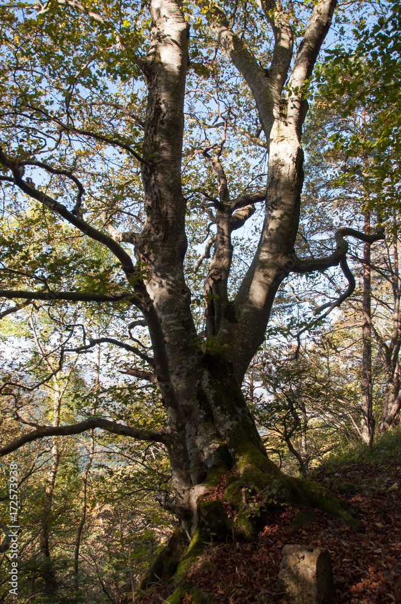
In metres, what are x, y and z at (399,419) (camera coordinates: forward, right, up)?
(10.58, 5.99, -3.53)

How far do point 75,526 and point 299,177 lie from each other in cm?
1203

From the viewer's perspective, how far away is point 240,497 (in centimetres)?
340

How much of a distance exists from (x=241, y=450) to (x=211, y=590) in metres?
1.42

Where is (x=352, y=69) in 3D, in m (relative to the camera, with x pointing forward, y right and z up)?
(5.05, 2.19, 3.34)

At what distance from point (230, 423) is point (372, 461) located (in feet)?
12.1

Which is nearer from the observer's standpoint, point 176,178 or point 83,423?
point 83,423

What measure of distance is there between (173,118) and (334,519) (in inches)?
202

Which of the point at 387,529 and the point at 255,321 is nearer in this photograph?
the point at 387,529

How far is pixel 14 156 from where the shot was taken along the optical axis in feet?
14.5

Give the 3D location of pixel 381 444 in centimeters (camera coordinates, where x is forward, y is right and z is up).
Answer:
(755, 389, -306)

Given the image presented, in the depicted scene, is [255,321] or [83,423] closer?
[83,423]

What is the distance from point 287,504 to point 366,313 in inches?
313

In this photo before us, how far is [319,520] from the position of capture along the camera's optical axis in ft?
11.2

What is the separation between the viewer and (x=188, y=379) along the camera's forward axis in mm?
4391

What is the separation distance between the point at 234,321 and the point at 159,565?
117 inches

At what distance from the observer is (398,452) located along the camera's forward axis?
650 centimetres

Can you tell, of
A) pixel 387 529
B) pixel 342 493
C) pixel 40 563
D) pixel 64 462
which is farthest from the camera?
pixel 64 462

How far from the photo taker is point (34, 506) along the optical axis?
8453 millimetres

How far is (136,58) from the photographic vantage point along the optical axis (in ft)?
16.9

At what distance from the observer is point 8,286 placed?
14.1 ft

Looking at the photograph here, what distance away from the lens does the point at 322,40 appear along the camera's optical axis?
19.3ft

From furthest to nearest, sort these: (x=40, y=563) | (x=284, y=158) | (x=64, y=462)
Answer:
1. (x=64, y=462)
2. (x=40, y=563)
3. (x=284, y=158)
